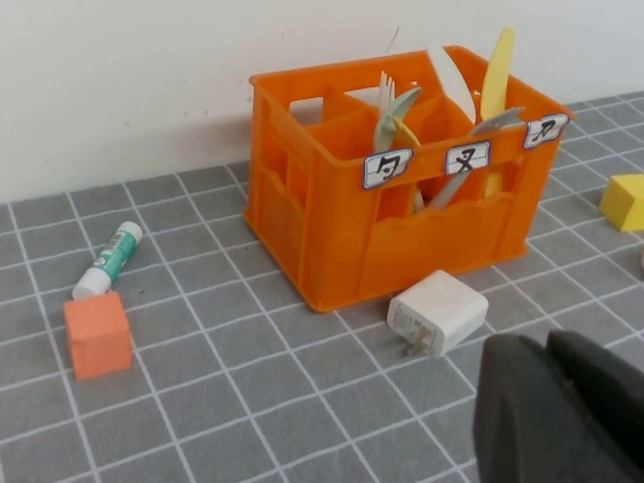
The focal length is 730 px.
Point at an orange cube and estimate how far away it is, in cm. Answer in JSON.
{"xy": [98, 325], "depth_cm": 46.8}
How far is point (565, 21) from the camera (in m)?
0.773
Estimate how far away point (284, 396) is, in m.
0.470
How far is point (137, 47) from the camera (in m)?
0.614
